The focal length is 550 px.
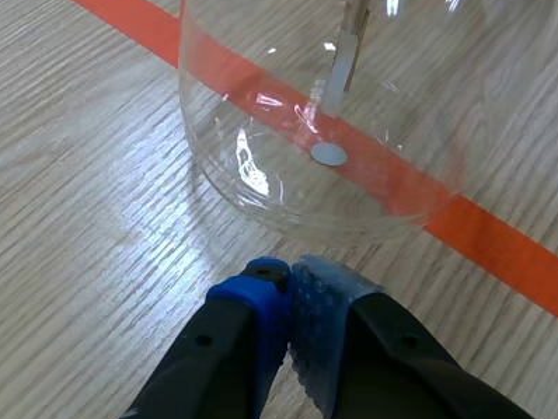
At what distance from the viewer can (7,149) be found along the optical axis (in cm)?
18.0

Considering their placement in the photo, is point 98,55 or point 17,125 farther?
point 98,55

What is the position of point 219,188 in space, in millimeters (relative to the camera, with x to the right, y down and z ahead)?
(-19, -7, 179)

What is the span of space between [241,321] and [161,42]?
0.483 ft

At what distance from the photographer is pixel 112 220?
0.555 ft

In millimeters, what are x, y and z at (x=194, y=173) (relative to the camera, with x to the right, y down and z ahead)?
(-28, -12, 182)

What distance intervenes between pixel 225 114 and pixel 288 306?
97mm

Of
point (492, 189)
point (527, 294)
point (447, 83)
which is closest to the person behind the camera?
point (527, 294)

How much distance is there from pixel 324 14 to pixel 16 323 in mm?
164

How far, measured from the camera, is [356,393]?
0.322ft

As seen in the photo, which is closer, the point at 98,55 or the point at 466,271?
the point at 466,271

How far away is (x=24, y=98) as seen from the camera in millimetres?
192

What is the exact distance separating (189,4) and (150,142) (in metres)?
0.071

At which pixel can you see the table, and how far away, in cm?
[132,212], 17.2 cm

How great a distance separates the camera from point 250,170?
0.605ft

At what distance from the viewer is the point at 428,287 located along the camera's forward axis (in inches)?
6.60

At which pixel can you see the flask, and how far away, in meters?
(369, 67), 0.215 meters

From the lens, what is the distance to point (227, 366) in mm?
84

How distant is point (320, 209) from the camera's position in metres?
0.178
